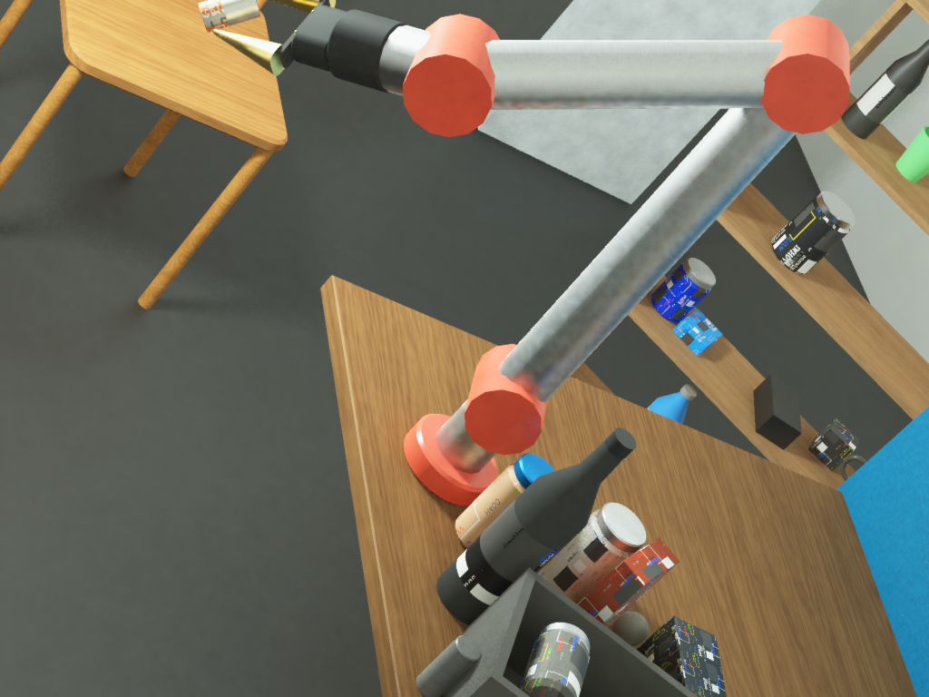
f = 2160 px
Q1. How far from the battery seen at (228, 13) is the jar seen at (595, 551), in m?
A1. approximately 0.74 metres

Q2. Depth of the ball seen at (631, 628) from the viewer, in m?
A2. approximately 2.60 metres

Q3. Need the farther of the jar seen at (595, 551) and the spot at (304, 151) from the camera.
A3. the spot at (304, 151)

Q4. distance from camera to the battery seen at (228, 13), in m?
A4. approximately 2.34 metres

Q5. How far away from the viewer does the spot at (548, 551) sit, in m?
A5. approximately 2.40 metres

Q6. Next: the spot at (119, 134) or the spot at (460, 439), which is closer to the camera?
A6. the spot at (460, 439)

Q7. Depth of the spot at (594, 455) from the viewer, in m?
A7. approximately 2.35 metres

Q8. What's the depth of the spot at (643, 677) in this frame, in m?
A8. approximately 2.42 metres

